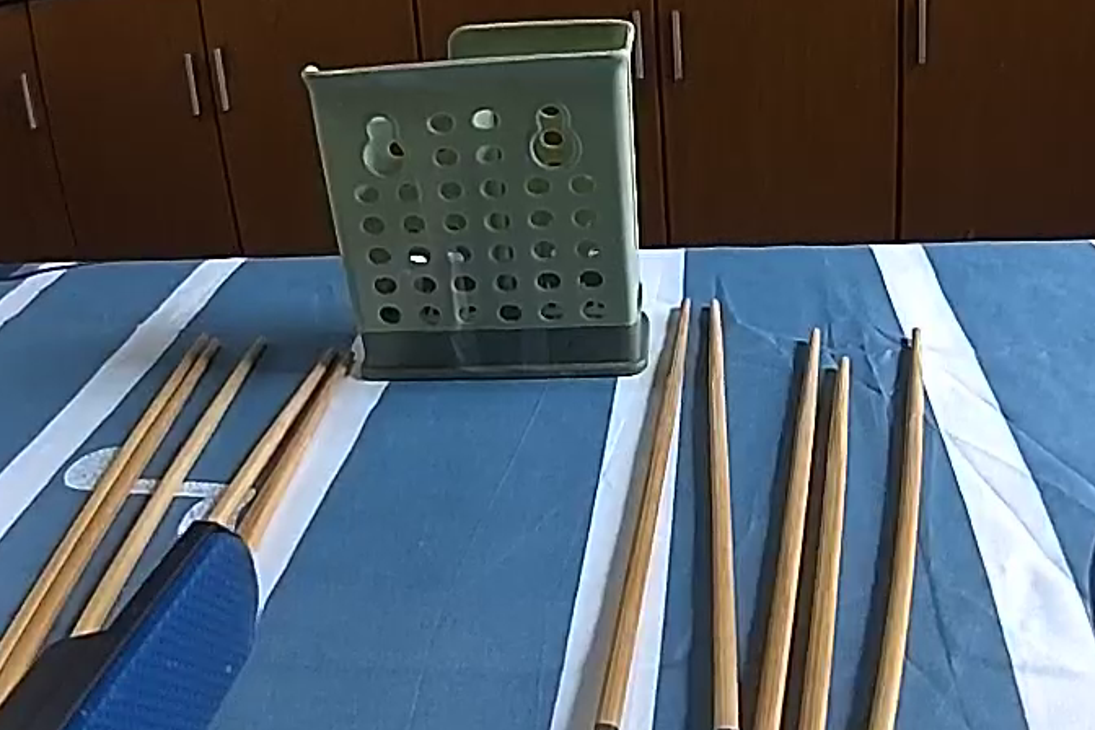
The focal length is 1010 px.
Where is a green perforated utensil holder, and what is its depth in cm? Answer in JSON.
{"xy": [474, 173], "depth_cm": 40.0}
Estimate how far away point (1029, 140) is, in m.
1.58
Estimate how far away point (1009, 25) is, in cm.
150.9
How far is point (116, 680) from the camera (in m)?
0.08
